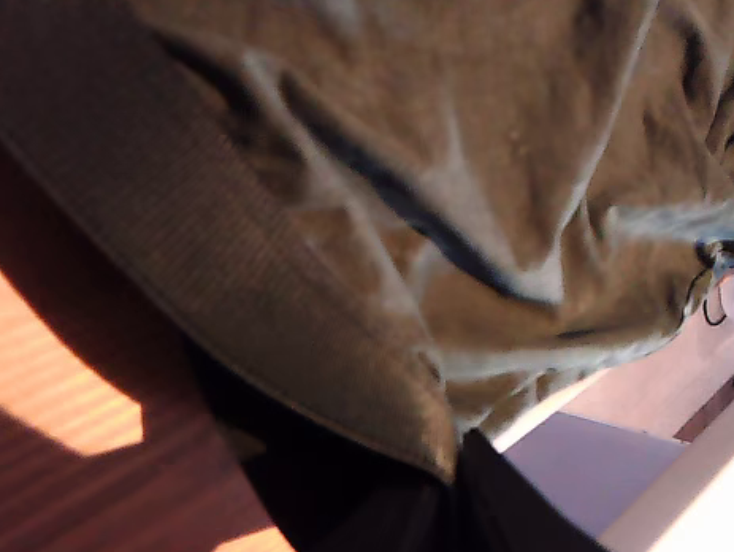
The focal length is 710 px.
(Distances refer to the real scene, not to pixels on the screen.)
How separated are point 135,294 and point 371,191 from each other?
0.172ft

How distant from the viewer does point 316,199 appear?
0.458 ft

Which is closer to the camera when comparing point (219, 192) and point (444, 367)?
point (219, 192)

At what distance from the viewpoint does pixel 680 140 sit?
0.22m

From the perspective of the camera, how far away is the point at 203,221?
117mm

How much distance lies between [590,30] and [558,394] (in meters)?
0.10

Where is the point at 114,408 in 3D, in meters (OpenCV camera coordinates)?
(-0.043, 0.023, 0.129)

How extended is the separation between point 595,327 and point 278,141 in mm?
120

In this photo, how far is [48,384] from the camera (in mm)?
122

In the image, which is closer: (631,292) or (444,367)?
(444,367)

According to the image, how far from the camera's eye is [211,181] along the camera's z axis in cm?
11.8

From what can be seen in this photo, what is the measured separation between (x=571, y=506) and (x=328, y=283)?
0.719 feet

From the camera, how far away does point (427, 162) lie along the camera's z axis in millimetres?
154

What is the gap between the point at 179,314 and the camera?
11.7cm

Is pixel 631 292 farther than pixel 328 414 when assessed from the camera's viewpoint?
Yes

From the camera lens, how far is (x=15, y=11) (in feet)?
0.34

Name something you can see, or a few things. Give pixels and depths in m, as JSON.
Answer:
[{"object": "wide ribbed waistband", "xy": [149, 208], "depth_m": 0.113}, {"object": "underwear", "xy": [466, 97], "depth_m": 0.163}]

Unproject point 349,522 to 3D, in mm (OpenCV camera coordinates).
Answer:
(-2, 33, 95)
